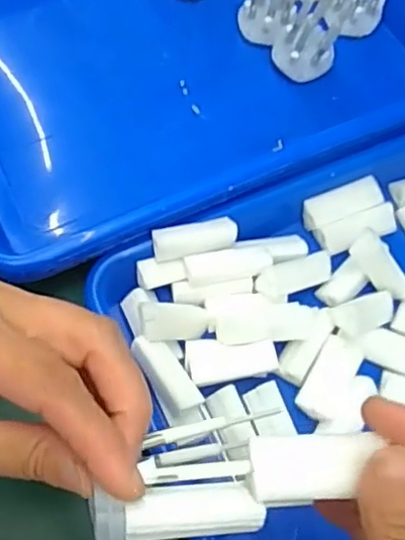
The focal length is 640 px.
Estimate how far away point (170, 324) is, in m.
0.342
